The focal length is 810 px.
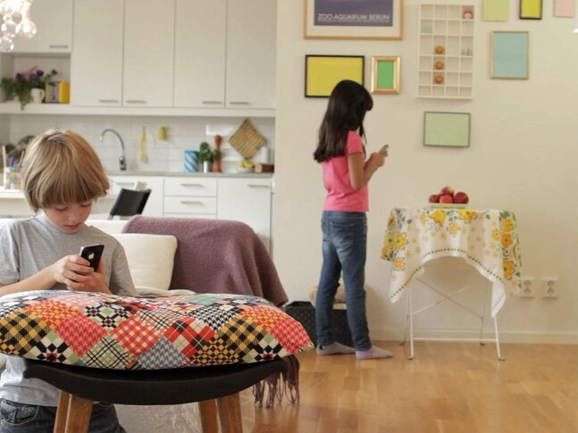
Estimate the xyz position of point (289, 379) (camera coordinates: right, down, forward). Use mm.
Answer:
(3, 562, 2781)

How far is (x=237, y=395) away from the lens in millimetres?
1160

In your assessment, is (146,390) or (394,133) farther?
(394,133)

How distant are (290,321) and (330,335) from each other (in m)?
3.06

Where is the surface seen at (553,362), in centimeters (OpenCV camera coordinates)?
(130, 72, 397)

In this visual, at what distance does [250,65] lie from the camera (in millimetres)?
6508

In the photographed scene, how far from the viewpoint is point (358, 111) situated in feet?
12.8

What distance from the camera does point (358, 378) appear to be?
11.6 ft

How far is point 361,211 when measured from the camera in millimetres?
3959

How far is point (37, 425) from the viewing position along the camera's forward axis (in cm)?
136

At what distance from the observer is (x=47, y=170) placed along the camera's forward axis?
1.42m

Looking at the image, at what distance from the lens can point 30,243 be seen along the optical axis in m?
1.51

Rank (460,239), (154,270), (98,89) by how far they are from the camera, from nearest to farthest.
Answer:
1. (154,270)
2. (460,239)
3. (98,89)

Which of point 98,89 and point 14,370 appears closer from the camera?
point 14,370

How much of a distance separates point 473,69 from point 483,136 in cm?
38

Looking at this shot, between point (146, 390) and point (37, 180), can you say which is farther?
point (37, 180)

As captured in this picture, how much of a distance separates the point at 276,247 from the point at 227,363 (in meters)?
3.60

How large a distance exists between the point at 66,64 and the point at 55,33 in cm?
35

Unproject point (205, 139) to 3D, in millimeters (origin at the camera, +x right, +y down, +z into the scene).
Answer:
(-711, -651, 6869)

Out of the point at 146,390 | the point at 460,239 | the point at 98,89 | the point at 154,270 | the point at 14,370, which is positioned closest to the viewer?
the point at 146,390

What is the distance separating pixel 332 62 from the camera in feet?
15.0

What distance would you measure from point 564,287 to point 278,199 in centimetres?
169

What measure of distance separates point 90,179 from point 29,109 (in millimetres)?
5556
